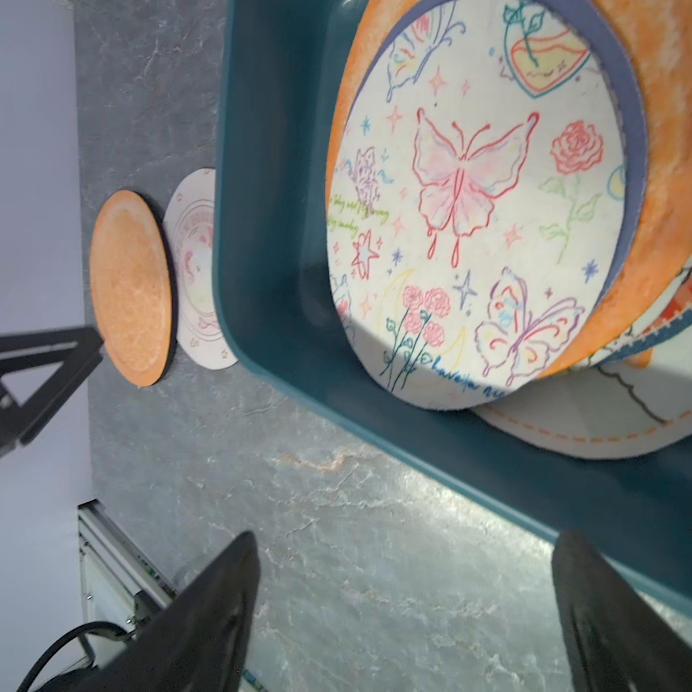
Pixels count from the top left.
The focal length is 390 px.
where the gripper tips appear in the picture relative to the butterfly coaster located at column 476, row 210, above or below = below
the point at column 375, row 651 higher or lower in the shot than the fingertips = lower
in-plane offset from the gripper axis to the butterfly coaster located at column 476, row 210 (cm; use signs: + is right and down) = (+3.5, -5.6)
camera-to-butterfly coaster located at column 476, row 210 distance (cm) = 18.7
